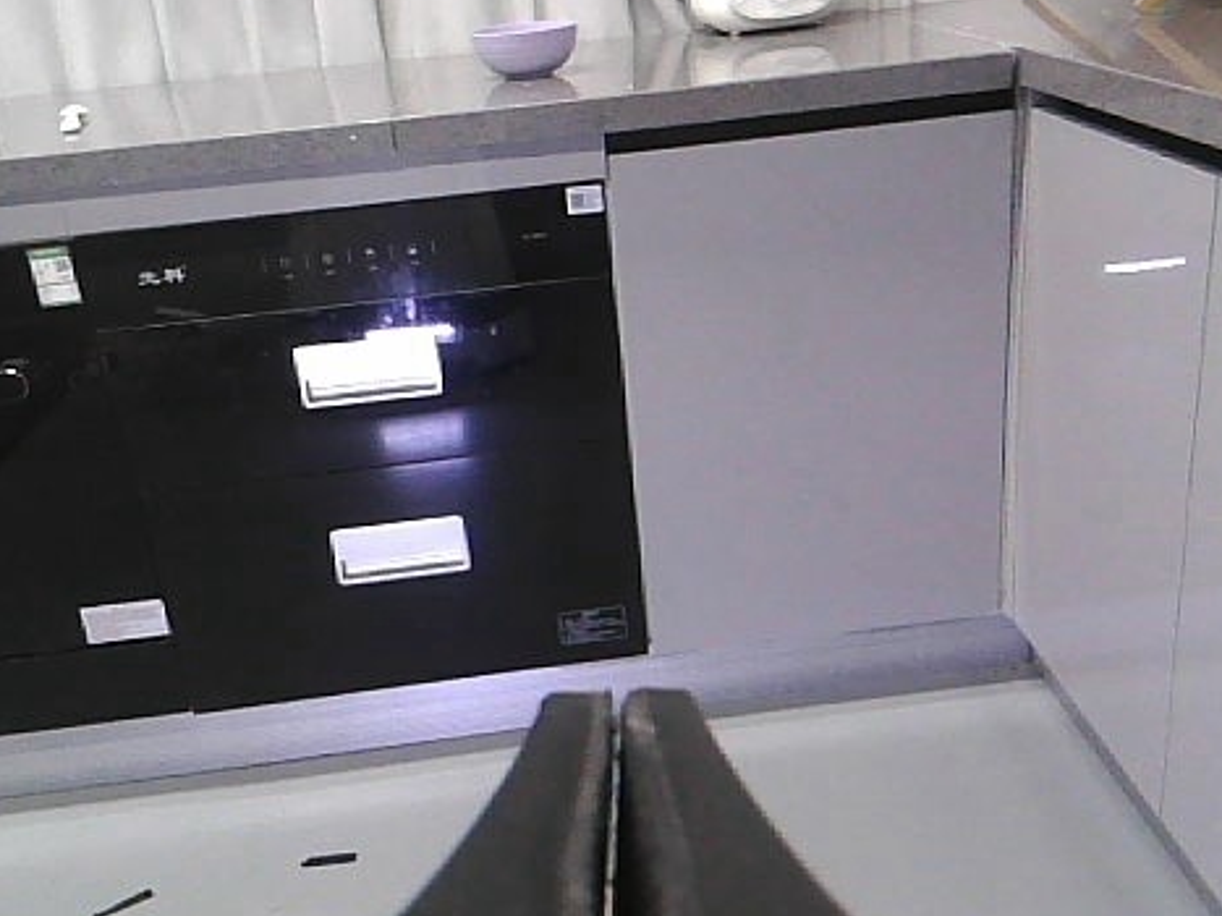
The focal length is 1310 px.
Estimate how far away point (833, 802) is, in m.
1.546
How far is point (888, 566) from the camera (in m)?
1.672
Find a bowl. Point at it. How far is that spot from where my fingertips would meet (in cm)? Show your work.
Where the fingertips would meet: pixel (619, 789), depth: about 12.0 cm
Bowl: pixel (524, 51), depth: about 155.5 cm
Forward = object depth - fingertip depth = 155.5 - 12.0 = 143.5 cm
Right of the fingertips: about -11.1 cm
Down from the fingertips: about -51.9 cm
Total distance = sqrt(forward^2 + right^2 + down^2) = sqrt(143.5^2 + (-11.1)^2 + (-51.9)^2) = 153.0 cm
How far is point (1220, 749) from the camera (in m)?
1.157
